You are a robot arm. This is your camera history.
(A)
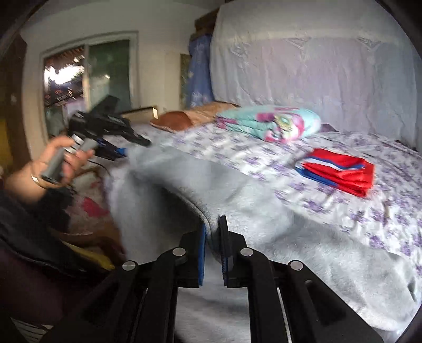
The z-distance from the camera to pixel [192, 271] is 2.6 inches.
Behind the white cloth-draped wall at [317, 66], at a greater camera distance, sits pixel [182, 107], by 47.4 inches.
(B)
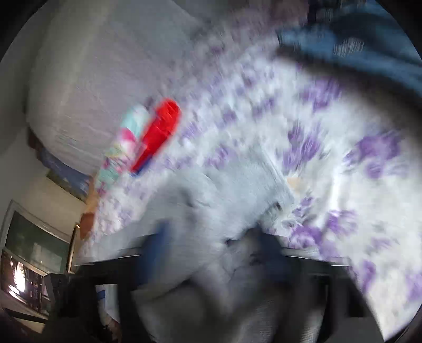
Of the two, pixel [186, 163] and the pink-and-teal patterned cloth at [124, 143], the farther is the pink-and-teal patterned cloth at [124, 143].
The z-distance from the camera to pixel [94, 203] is 33.0 inches.
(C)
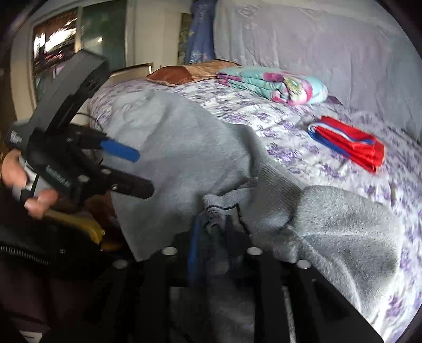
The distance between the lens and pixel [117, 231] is 12.3 inches.
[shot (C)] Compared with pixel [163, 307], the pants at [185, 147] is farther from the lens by 6.9 inches.
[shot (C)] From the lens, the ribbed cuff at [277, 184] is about 4.6 inches away.
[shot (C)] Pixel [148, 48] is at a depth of 46.2 inches.
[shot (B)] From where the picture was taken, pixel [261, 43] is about 12.6 inches away.
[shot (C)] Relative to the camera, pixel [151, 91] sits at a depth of 10.4 inches.
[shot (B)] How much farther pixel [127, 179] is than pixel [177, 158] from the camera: 9.1 inches.
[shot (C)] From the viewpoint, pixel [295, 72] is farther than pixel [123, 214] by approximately 21.9 inches.
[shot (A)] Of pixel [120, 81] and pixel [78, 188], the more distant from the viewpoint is pixel [120, 81].
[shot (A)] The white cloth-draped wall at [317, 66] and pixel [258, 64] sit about 15.6 inches from each other.
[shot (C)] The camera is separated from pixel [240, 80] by 24.5 inches.
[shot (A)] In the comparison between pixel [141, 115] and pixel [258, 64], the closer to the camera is pixel [258, 64].
